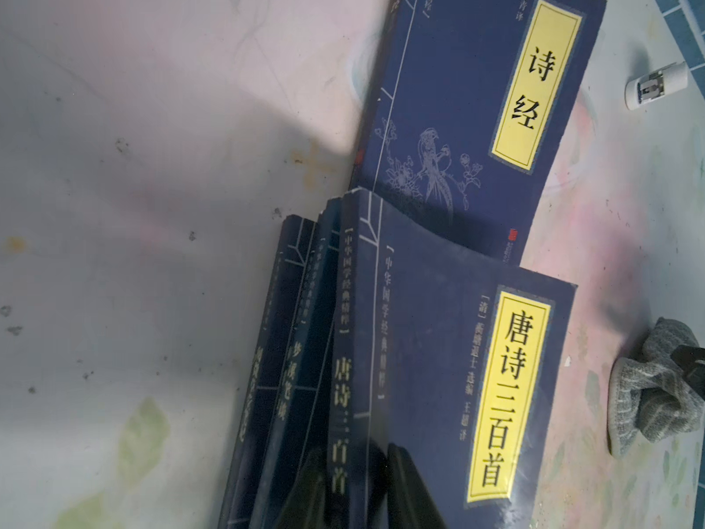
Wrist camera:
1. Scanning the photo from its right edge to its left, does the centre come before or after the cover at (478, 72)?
after
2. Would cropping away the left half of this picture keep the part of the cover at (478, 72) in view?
yes
